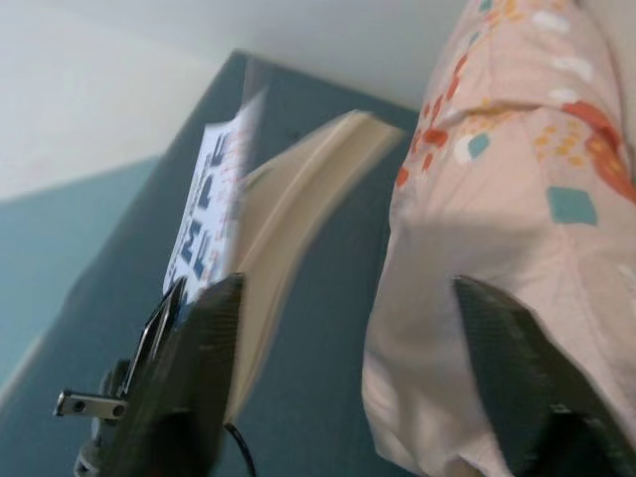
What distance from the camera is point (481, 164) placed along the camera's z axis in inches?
14.11

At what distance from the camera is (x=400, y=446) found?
40.8 centimetres

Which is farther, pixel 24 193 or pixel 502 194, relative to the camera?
pixel 24 193

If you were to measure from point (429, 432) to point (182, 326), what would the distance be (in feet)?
1.089

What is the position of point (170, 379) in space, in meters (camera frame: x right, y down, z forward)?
(-0.026, 0.025, 0.072)

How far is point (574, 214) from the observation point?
0.266 m

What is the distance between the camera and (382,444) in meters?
0.462

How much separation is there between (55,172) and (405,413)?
33.07 inches

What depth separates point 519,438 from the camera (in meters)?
0.080

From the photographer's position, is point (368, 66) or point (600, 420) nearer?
point (600, 420)

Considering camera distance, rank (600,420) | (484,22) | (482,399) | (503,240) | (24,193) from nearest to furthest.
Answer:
(600,420)
(482,399)
(503,240)
(484,22)
(24,193)

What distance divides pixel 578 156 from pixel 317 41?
0.705 meters

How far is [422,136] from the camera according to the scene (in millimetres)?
534

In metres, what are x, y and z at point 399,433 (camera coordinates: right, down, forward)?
(0.080, 0.195, 0.403)

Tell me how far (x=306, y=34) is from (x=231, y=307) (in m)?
0.899

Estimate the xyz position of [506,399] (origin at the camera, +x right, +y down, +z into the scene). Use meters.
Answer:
(0.039, 0.034, 0.085)

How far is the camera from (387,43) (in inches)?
33.78

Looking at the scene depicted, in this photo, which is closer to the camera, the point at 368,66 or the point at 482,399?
the point at 482,399

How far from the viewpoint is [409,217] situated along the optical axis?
471mm

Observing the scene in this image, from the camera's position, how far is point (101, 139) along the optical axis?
895 millimetres

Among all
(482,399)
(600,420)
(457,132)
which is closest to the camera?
(600,420)

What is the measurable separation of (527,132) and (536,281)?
0.515ft

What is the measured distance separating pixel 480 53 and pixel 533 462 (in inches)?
19.49
